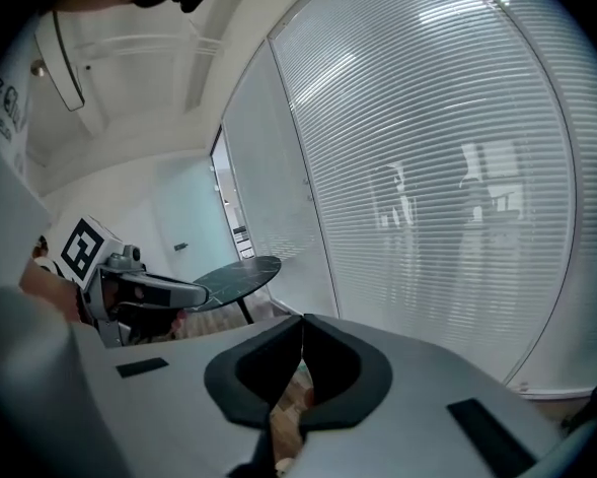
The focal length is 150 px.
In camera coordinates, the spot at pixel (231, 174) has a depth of one hundred fifty-six centimetres.
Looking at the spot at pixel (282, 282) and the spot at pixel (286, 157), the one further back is the spot at pixel (282, 282).
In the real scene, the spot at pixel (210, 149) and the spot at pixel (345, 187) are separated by two hundred thirty-six centimetres, point to point.
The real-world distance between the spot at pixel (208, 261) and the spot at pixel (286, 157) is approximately one hundred ninety-one centimetres.
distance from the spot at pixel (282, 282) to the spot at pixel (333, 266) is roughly seventy-three centimetres
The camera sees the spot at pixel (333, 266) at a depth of eighty-seven centimetres.
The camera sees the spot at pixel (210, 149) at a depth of two hundred centimetres.
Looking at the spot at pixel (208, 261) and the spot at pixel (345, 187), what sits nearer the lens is the spot at pixel (345, 187).
